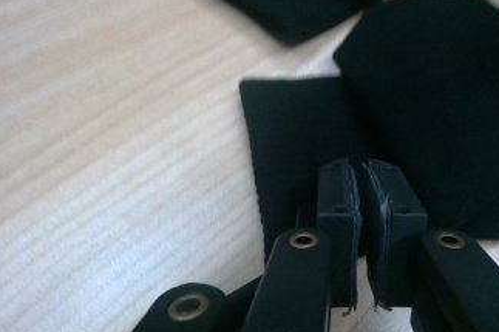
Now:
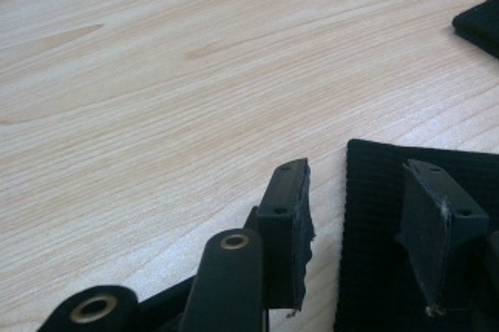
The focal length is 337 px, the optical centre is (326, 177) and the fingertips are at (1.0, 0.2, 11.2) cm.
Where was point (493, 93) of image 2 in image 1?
[224, 47]
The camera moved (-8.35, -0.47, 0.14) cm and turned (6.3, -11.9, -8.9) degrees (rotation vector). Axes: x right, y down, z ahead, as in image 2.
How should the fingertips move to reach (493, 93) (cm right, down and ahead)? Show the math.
Match in image 1: (224, 47)
Lens distortion: small
With the camera's turn undone = (224, 47) rotated by (-6.3, 11.9, 8.9) degrees = (316, 84)
Shift in x = 316 - 493 = -177 px
Pixels from centre = 316 - 326 = -10 px
Depth = (focal length * move right - pixels from centre * move ahead) / shift = (337 * (-8.35) - (-10) * 0.14) / (-177) = (-2813.95 - (-1.4)) / (-177) = -2812.55 / (-177) = 15.9 cm
Right of the camera = (x - centre x) * depth / focal length = (493 - 326) * 15.9 / 337 = 7.9 cm
Down from the camera = (y - centre y) * depth / focal length = (93 - 177) * 15.9 / 337 = -4.0 cm
Offset = (right, down, depth) - fingertips = (7.9, -4.0, 15.9) - (1.0, 0.2, 11.2) = (6.9, -4.2, 4.7) cm
Would the fingertips close on that exact spot? no
